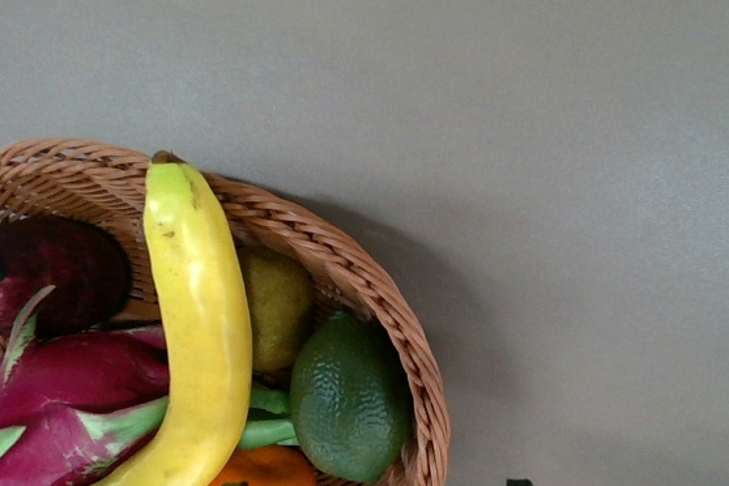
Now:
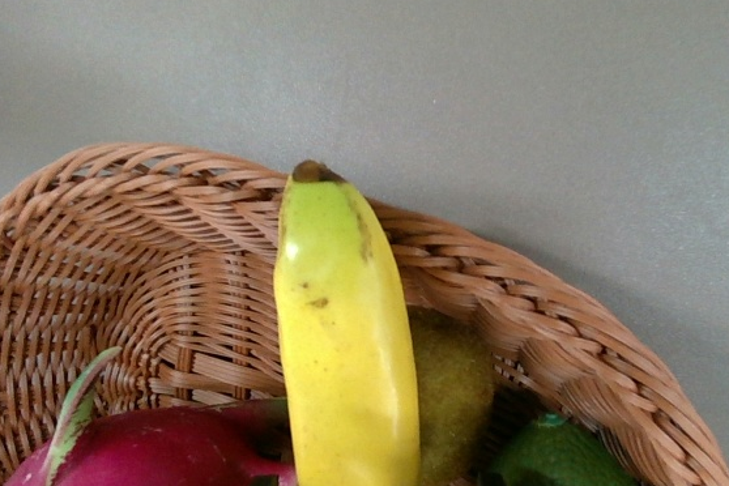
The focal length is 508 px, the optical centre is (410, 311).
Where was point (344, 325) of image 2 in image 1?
[184, 249]
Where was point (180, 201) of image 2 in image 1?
[91, 179]
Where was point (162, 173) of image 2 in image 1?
[75, 158]
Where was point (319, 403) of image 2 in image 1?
[174, 298]
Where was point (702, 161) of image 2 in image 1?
[443, 146]
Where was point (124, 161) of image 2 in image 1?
[47, 150]
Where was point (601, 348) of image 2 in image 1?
[347, 262]
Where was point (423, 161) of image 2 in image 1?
[269, 148]
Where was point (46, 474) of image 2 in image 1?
[4, 371]
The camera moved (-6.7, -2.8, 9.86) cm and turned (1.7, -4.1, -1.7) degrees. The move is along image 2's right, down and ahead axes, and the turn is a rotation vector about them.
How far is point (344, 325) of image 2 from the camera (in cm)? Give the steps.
Match in image 1: (184, 249)
Lens distortion: small
Corrected for the turn = (184, 249) rotated by (-1.7, 4.1, 1.7) degrees = (229, 260)
Disparity in x = 229 - 344 = -115 px
Pixels from centre = 229 - 410 = -181 px
Depth = (focal length * move right - pixels from centre * move ahead) / disparity = (508 * (-6.7) - (-181) * 9.86) / (-115) = (-3403.6 - (-1784.66)) / (-115) = -1618.94 / (-115) = 14.1 cm
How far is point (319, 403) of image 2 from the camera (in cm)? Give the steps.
Match in image 1: (174, 298)
Lens distortion: small
Corrected for the turn = (174, 298) rotated by (-1.7, 4.1, 1.7) degrees = (217, 307)
Disparity in x = 217 - 319 = -102 px
Pixels from centre = 217 - 410 = -193 px
Depth = (focal length * move right - pixels from centre * move ahead) / disparity = (508 * (-6.7) - (-193) * 9.86) / (-102) = (-3403.6 - (-1902.98)) / (-102) = -1500.62 / (-102) = 14.7 cm
